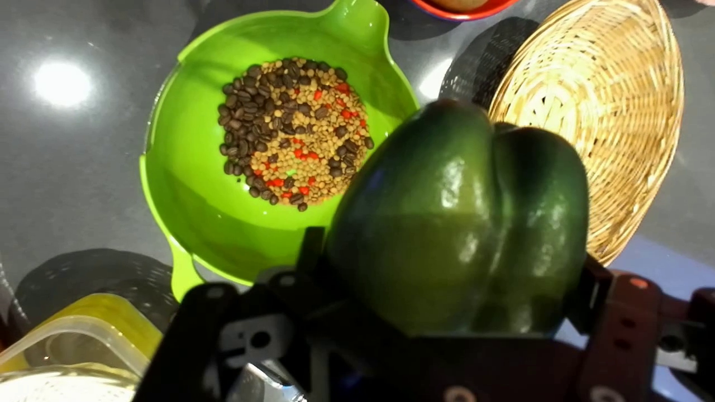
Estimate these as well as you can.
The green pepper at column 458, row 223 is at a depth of 0.111 meters.
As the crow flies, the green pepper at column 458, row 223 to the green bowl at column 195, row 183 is 0.252 meters.
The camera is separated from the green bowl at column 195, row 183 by 0.312 meters.
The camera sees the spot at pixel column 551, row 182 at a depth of 0.114 meters.
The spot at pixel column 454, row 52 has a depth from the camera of 0.359 meters.
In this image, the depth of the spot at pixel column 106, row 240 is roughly 0.347 meters.
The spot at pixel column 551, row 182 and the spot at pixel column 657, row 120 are 0.329 meters apart.
